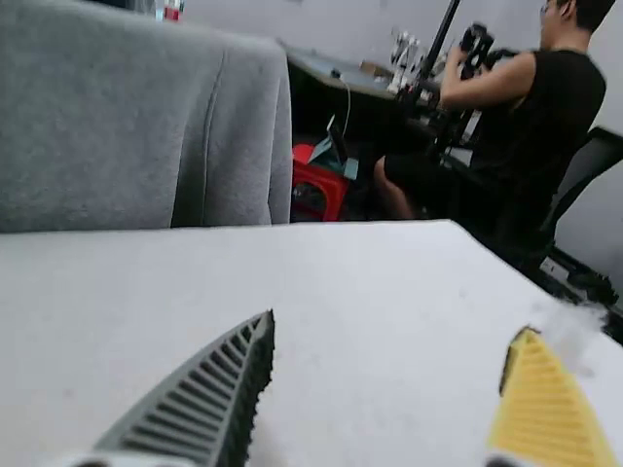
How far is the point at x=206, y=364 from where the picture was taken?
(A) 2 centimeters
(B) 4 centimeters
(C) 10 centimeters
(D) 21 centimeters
(C) 10 centimeters
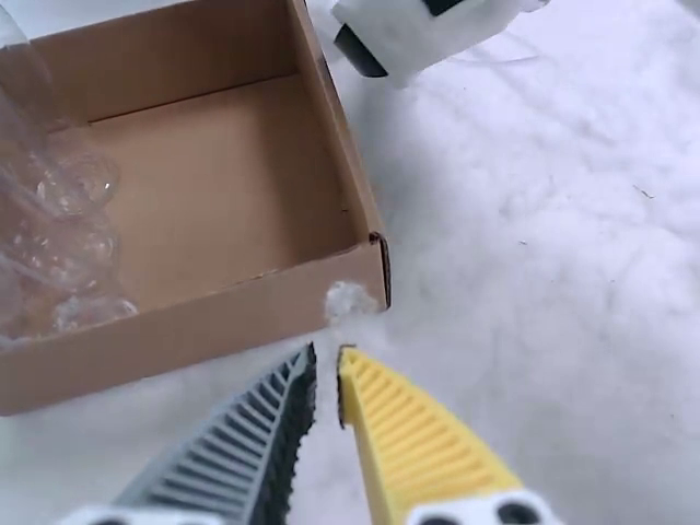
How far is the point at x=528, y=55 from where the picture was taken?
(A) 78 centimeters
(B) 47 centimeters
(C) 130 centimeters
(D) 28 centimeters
(D) 28 centimeters
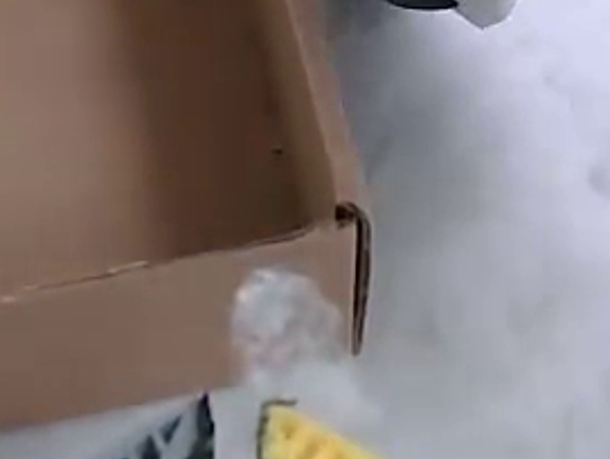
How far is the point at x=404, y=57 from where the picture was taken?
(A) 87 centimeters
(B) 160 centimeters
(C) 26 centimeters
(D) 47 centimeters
(C) 26 centimeters
